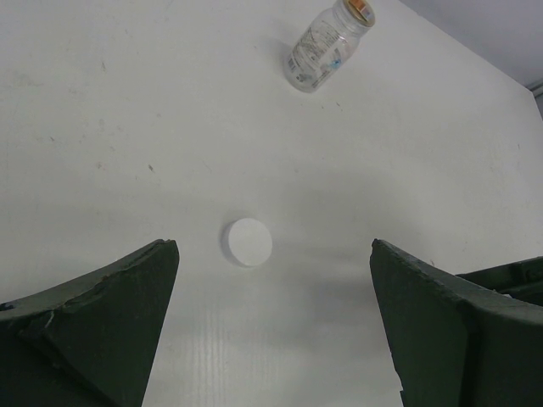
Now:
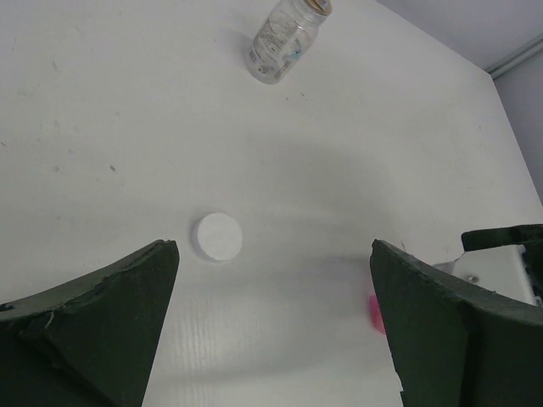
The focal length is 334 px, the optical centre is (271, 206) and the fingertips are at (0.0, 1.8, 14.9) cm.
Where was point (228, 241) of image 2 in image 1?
[258, 247]
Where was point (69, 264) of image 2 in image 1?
[104, 257]
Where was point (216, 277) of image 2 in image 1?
[244, 283]
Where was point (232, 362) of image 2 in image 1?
[254, 368]
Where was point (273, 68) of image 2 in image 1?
[311, 77]
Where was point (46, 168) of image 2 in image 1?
[89, 164]
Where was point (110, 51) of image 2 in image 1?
[155, 53]
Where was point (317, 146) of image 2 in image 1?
[350, 157]
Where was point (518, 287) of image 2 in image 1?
out of view
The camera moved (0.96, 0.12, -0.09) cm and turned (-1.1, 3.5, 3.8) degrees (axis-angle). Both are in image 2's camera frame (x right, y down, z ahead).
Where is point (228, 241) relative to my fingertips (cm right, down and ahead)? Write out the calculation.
In image 1: (258, 247)
Lens distortion: small
With the camera's turn undone = (258, 247) rotated by (1.1, -3.5, -3.8) degrees = (240, 242)
Parallax in x = 240 − 228 = 12 px
Pixels from centre = 240 − 271 = -31 px
Depth = (focal length × move right − pixels from centre × move ahead) ÷ parallax = (334 × 0.96 − (-31) × (-0.09)) ÷ 12 = (320.64 − 2.79) ÷ 12 = 317.85 ÷ 12 = 26.5 cm
Right of the camera = (x − centre x) × depth ÷ focal length = (228 − 271) × 26.5 ÷ 334 = -3.4 cm
Down from the camera = (y − centre y) × depth ÷ focal length = (241 − 206) × 26.5 ÷ 334 = 2.8 cm
From the fingertips = (right, down, depth) − fingertips = (-3.4, 2.8, 26.5) − (0.0, 1.8, 14.9) = (-3.4, 1.0, 11.6) cm
Would closing now pinch that exact spot? no
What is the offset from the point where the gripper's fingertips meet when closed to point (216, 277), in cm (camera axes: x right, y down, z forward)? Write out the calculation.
In image 1: (244, 283)
Lens distortion: small
With the camera's turn undone = (244, 283) rotated by (1.1, -3.5, -3.8) degrees = (228, 279)
Parallax in x = 228 − 216 = 12 px
Pixels from centre = 228 − 271 = -43 px
Depth = (focal length × move right − pixels from centre × move ahead) ÷ parallax = (334 × 0.96 − (-43) × (-0.09)) ÷ 12 = (320.64 − 3.87) ÷ 12 = 316.77 ÷ 12 = 26.4 cm
Right of the camera = (x − centre x) × depth ÷ focal length = (216 − 271) × 26.4 ÷ 334 = -4.3 cm
Down from the camera = (y − centre y) × depth ÷ focal length = (277 − 206) × 26.4 ÷ 334 = 5.6 cm
From the fingertips = (right, down, depth) − fingertips = (-4.3, 5.6, 26.4) − (0.0, 1.8, 14.9) = (-4.3, 3.8, 11.5) cm
Would closing now pinch that exact spot? no
